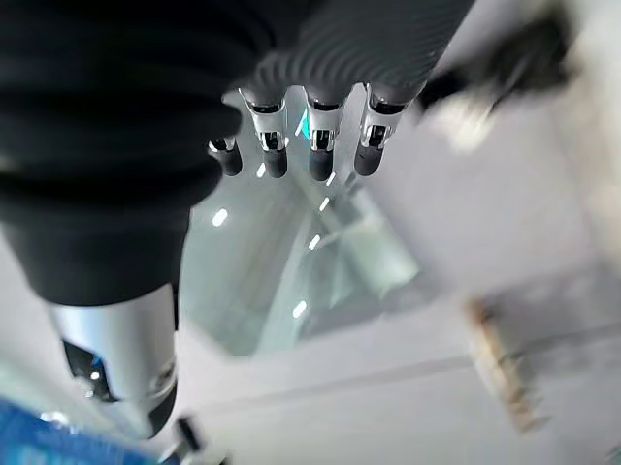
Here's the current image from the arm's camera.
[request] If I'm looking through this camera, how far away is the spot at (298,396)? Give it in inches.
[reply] 38.7
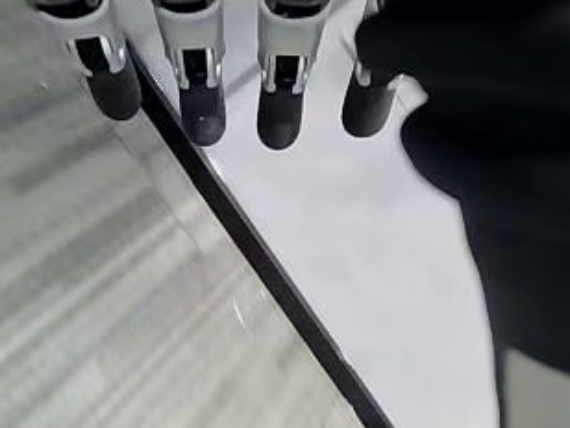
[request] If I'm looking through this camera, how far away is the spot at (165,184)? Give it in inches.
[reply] 32.0
